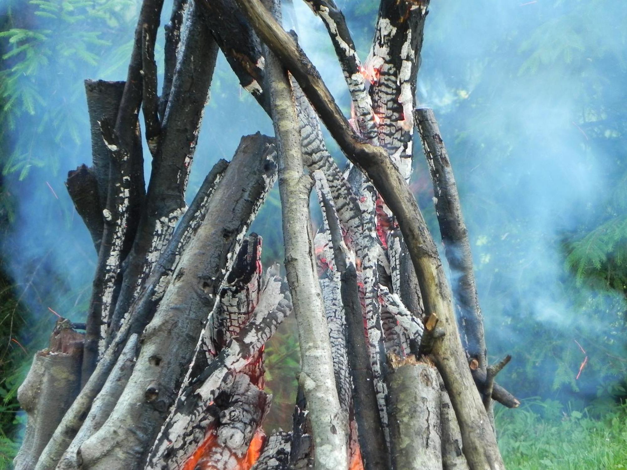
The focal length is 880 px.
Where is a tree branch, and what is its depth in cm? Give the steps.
Location: (306, 280)
Opposite edges: (259, 5), (331, 468)
Apparent size = √((331 − 259)² + (468 − 5)²) = 469 px
Physical size ≈ 124.1 cm
Depth = focal length × physical size / apparent size = 880 × 124.1 / 469 = 232.9 cm
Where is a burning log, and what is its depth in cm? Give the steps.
Location: (454, 235)
Opposite edges: (425, 107), (484, 371)
Apparent size = √((484 − 425)² + (371 − 107)²) = 271 px
Physical size ≈ 90.2 cm
Depth = focal length × physical size / apparent size = 880 × 90.2 / 271 = 292.9 cm
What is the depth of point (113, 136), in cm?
285.3
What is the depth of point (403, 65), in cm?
293.1
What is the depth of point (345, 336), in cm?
271.2
